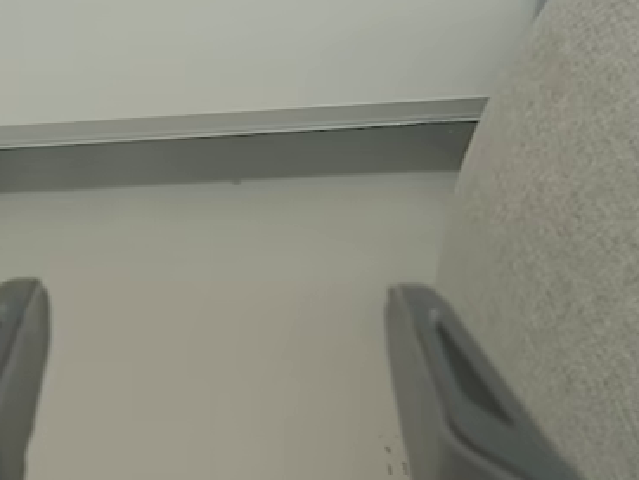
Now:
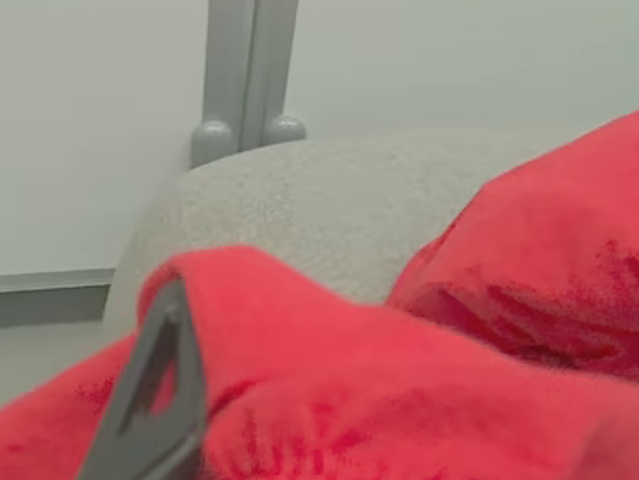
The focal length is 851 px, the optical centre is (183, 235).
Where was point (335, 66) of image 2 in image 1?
out of view
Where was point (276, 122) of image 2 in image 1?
out of view
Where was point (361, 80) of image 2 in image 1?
out of view
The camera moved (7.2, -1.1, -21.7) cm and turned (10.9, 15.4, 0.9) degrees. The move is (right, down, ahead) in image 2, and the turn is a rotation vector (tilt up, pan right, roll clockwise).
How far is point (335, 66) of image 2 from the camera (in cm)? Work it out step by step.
Same point in image 1: out of view, so can't triangulate
Estimated depth ≈ 79.0 cm
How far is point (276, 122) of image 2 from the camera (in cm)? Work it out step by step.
Same point in image 1: out of view, so can't triangulate
Estimated depth ≈ 80.3 cm
